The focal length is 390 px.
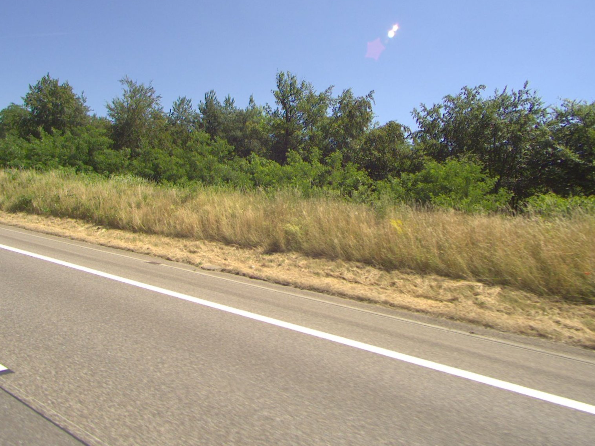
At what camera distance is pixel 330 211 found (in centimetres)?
1394

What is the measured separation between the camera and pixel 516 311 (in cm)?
927

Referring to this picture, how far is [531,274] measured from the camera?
10.3 metres

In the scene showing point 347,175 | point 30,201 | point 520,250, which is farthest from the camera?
point 347,175

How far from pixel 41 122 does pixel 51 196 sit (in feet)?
135

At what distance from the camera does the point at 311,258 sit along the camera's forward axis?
1245 centimetres

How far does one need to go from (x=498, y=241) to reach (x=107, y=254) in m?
11.8

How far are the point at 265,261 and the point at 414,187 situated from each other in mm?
17953

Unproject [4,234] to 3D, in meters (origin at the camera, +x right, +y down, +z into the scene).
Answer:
(-11.16, 0.41, 14.08)

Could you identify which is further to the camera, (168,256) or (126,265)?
(168,256)

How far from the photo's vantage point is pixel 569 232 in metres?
11.0

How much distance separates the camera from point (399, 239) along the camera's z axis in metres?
12.1

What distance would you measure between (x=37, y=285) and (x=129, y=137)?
1823 inches

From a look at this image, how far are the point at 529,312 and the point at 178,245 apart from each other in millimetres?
11136

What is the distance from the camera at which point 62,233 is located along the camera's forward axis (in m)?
16.0

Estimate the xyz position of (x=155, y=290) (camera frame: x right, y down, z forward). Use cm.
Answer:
(-299, 136, 800)

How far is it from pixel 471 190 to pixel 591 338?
657 inches

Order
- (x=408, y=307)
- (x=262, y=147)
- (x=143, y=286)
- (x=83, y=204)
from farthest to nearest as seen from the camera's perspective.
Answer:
(x=262, y=147) → (x=83, y=204) → (x=408, y=307) → (x=143, y=286)

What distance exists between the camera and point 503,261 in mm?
10569

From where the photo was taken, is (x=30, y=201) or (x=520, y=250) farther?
(x=30, y=201)

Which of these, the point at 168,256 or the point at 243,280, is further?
the point at 168,256

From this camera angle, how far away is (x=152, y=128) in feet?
157

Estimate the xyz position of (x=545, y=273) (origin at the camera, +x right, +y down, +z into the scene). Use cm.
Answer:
(629, 124, 1033)
